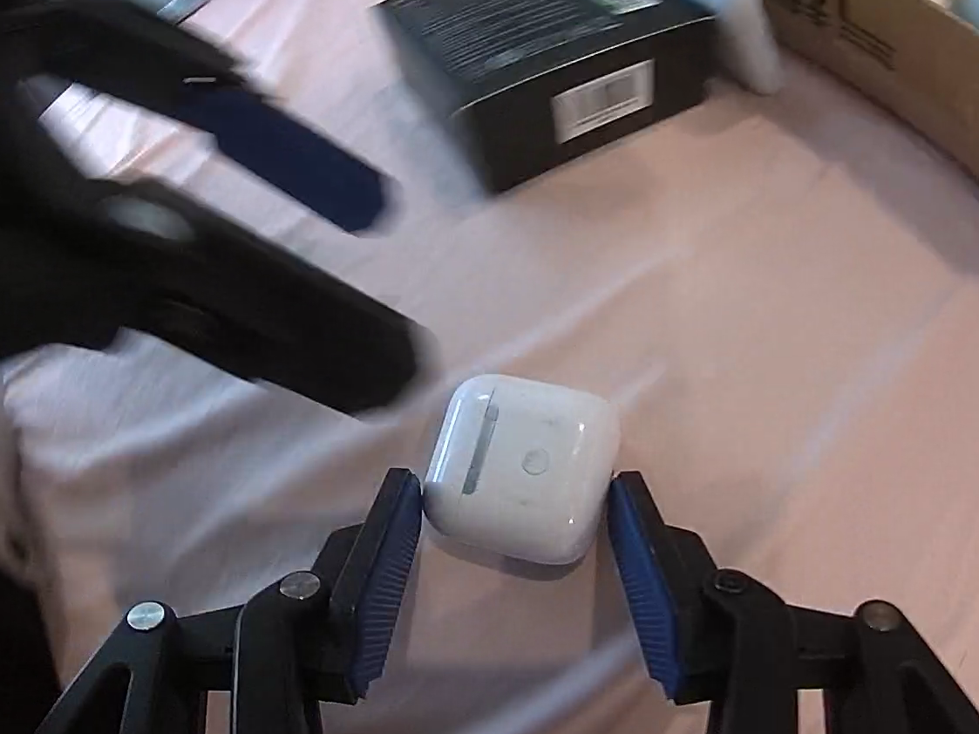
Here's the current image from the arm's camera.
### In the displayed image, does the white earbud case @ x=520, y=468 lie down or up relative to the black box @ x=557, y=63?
down

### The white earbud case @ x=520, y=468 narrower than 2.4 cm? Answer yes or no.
No.

